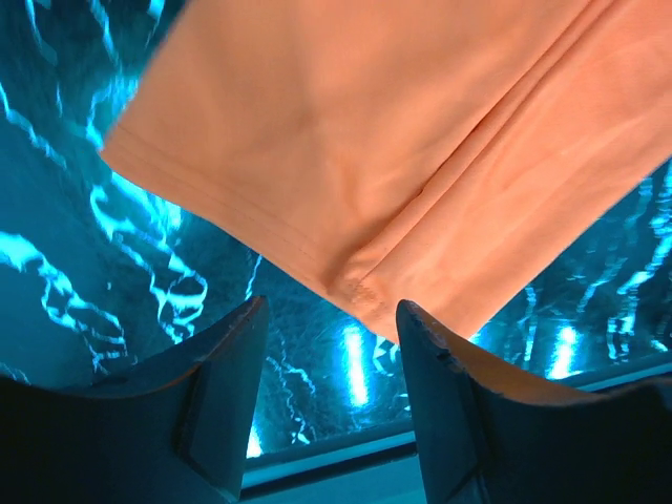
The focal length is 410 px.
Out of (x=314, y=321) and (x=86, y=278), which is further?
(x=314, y=321)

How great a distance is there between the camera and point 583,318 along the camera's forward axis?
274 millimetres

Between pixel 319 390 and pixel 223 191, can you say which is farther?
pixel 319 390

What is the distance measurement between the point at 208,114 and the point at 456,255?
136 millimetres

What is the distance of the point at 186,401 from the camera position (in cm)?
7.2

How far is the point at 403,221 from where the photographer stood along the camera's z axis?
19.6 centimetres

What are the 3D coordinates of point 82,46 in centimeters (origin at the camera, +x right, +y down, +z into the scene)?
(-9.3, -7.6, 14.8)

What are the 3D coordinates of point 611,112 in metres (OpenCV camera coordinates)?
(0.133, -0.069, 0.196)

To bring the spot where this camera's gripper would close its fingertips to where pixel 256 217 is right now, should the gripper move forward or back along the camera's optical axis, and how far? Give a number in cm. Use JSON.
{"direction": "forward", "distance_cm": 3.8}

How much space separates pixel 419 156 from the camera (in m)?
0.187

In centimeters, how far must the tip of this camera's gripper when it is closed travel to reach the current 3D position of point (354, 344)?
10.0

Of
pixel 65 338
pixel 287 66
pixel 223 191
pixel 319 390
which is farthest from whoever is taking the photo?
pixel 319 390

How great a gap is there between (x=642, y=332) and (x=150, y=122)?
1.124ft

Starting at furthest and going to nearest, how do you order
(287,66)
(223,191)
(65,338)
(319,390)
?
(319,390) > (65,338) > (223,191) > (287,66)

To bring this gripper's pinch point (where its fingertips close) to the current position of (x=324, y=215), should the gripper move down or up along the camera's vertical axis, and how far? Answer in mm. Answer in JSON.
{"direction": "up", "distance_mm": 38}

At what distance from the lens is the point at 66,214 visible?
0.174m

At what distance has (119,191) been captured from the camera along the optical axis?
174 mm

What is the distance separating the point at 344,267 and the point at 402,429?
15.5 cm

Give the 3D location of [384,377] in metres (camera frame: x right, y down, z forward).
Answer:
(0.030, 0.077, 0.261)

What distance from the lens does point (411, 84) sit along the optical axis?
0.559 feet

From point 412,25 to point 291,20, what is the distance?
48 millimetres

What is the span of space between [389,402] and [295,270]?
0.126 m

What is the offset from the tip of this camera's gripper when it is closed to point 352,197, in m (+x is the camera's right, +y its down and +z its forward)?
(0.009, -0.046, 0.040)

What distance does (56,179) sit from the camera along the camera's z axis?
0.547 ft

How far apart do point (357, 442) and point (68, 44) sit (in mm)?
274

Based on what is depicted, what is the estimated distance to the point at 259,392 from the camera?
24.5 centimetres

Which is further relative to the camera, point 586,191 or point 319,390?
point 319,390
